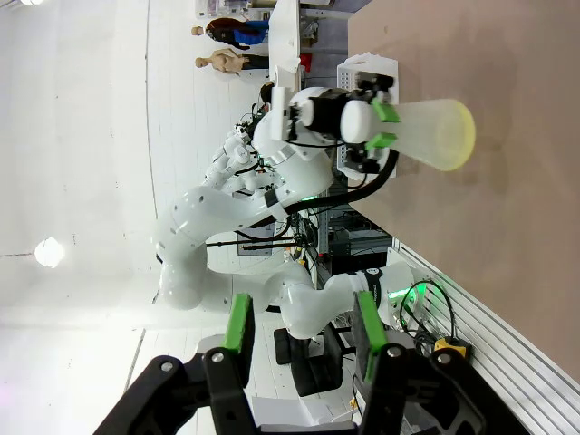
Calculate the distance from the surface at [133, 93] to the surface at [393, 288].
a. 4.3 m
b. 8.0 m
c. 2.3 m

a

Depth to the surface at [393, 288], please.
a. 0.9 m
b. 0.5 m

a

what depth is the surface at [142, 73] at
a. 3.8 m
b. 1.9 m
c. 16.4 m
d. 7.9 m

a

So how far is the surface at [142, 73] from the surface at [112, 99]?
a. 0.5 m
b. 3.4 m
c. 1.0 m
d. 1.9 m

a

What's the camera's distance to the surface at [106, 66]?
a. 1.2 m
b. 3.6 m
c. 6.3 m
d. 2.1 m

b

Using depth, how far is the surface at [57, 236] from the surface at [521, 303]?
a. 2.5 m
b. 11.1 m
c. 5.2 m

c

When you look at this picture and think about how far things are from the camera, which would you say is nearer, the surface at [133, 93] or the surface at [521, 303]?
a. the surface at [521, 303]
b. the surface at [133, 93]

a

